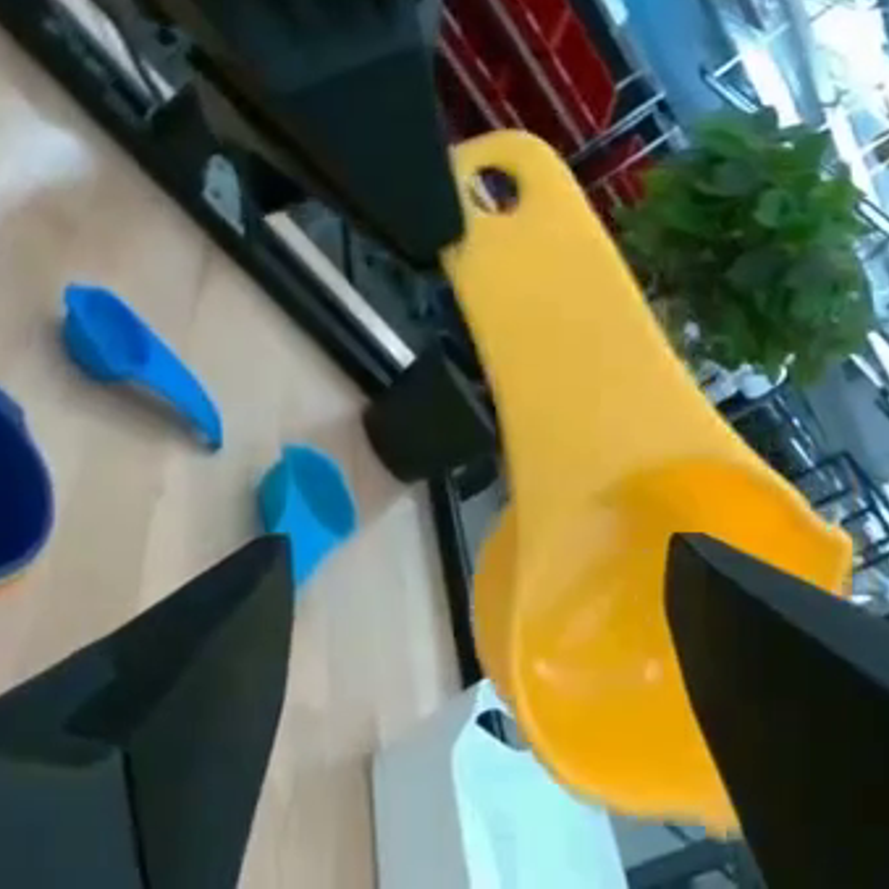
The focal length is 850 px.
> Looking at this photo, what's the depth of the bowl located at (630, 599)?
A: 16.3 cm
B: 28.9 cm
A
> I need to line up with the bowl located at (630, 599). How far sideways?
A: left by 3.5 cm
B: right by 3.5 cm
B
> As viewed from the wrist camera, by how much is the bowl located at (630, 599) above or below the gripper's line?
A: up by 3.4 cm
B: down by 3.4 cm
B
